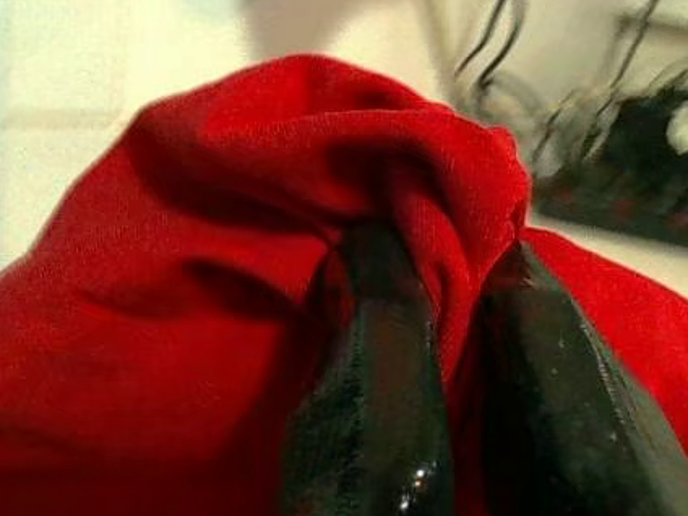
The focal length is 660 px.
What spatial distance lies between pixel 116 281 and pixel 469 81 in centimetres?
49.6

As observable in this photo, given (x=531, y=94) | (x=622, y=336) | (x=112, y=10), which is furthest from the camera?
(x=531, y=94)

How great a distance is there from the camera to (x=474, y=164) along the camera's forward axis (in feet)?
0.254

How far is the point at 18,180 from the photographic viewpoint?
28.7cm

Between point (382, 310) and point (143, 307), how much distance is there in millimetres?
47

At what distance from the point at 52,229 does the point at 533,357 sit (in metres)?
0.079

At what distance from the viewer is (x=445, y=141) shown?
0.078 metres

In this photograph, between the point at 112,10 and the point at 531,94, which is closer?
the point at 112,10

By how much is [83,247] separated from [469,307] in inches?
2.36

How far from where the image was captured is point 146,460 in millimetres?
104

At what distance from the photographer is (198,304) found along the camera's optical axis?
0.102m

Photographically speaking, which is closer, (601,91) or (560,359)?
(560,359)

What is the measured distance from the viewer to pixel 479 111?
0.576m

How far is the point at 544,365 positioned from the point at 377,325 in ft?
0.056

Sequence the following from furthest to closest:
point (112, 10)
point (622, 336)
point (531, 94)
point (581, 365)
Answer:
1. point (531, 94)
2. point (112, 10)
3. point (622, 336)
4. point (581, 365)

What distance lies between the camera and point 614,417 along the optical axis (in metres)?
0.059

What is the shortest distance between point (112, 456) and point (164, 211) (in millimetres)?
38

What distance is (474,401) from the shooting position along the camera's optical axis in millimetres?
73

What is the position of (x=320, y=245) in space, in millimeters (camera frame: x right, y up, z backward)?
(-3, 2, -97)

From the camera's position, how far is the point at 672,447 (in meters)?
0.060

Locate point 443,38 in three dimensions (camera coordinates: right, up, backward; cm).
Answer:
(7.8, 17.3, -50.1)

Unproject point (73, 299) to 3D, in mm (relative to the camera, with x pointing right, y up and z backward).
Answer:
(-40, -6, -101)

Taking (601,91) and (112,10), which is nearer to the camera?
(112,10)
